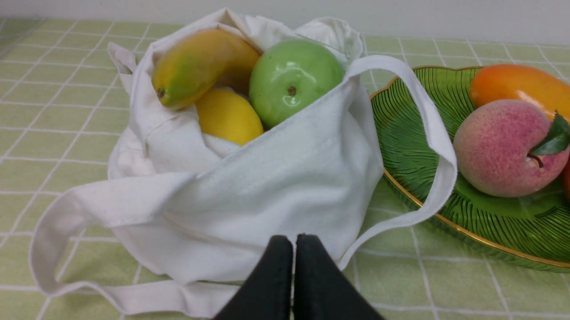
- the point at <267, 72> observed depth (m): 0.300
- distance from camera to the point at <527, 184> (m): 0.290
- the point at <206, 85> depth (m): 0.249
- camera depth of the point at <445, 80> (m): 0.408
